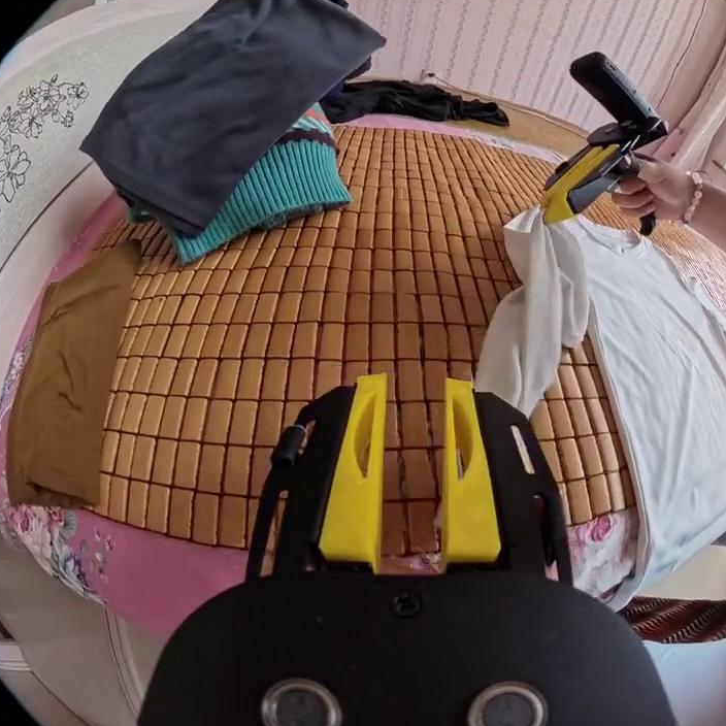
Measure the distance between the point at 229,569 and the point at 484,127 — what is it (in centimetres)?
123.7

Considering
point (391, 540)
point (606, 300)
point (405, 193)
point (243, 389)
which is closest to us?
point (391, 540)

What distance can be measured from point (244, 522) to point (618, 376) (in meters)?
0.43

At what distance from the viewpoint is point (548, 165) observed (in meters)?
0.62

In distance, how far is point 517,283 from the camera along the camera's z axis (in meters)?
0.34

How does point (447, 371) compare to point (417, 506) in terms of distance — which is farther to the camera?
point (447, 371)

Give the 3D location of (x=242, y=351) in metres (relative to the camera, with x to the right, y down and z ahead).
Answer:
(-0.123, -0.013, 0.289)

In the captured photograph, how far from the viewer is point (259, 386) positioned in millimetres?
267

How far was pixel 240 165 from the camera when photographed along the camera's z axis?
0.969 ft

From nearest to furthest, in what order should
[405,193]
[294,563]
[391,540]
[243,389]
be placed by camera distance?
[294,563]
[391,540]
[243,389]
[405,193]

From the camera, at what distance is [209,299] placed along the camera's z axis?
320 millimetres

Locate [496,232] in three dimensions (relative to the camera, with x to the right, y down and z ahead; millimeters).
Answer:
(200, -207, 395)

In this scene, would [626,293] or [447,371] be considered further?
[626,293]

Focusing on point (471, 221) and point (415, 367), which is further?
point (471, 221)

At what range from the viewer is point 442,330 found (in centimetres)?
29.5

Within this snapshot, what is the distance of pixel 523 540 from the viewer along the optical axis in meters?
0.05

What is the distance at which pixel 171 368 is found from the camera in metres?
0.28

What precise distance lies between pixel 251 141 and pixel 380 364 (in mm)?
306

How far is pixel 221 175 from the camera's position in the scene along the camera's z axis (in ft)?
0.96

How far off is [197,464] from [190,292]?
0.21 metres

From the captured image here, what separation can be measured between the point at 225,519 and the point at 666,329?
2.175 feet

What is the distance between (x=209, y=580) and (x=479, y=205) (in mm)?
609

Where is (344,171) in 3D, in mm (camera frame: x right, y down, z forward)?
(-46, -354, 481)
